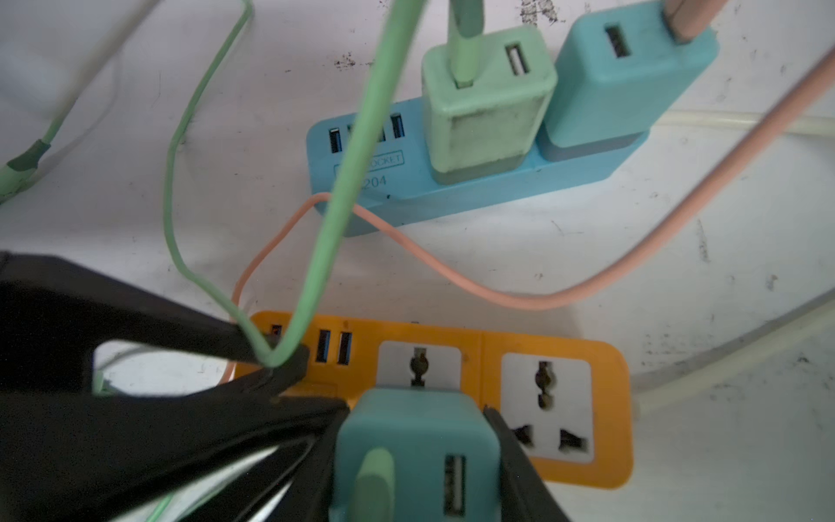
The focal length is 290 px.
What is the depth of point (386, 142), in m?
0.14
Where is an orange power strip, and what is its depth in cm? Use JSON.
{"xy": [479, 344], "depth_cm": 11.8}
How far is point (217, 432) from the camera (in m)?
0.06
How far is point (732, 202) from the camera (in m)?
0.15
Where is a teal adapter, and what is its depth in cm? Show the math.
Position in the image: (415, 434)
Opposite edges: (335, 454), (500, 454)
Apparent size = 500 - 335 = 165 px
Physical size ~ 4.0 cm
Depth = focal length * physical size / apparent size = 290 * 4.0 / 165 = 7.0 cm
